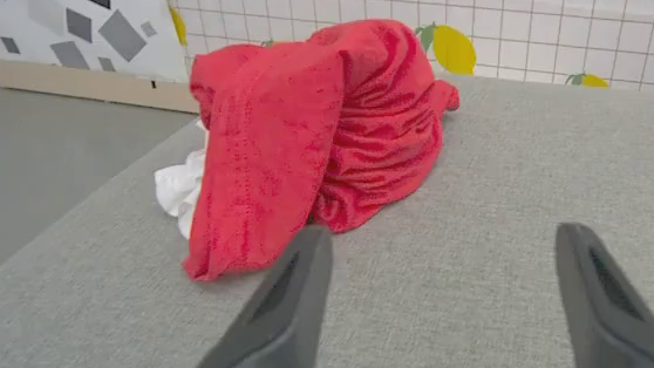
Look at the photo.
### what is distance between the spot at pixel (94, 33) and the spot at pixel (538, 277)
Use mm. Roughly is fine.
Approximately 1252 mm

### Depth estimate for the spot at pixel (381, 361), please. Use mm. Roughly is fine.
Approximately 241 mm

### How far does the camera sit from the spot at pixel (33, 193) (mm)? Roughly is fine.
Approximately 1132 mm

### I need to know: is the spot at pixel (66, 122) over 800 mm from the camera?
Yes

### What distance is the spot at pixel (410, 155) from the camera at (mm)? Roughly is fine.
Approximately 329 mm

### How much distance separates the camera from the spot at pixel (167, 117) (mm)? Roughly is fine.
Approximately 1328 mm

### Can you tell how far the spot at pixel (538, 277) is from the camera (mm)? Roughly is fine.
Approximately 265 mm

